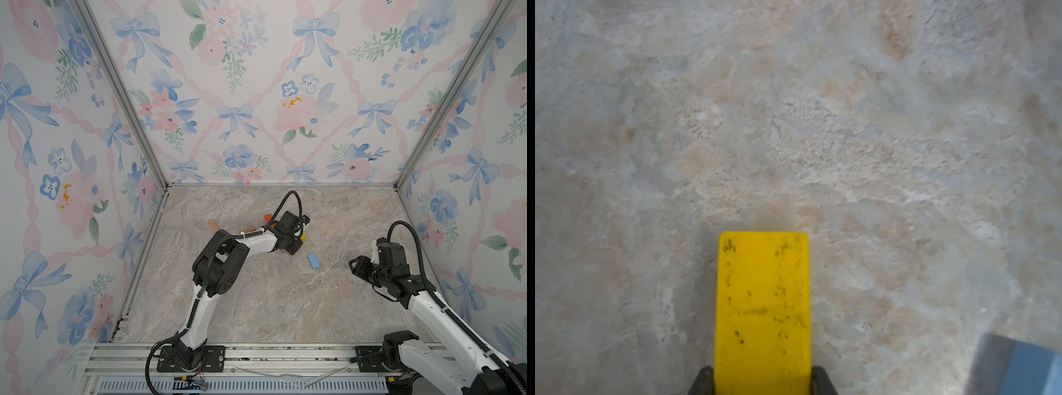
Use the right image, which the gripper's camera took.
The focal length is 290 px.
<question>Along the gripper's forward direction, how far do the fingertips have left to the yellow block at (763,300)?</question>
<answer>7mm</answer>
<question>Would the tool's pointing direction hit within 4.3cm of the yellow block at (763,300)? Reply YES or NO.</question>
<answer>YES</answer>
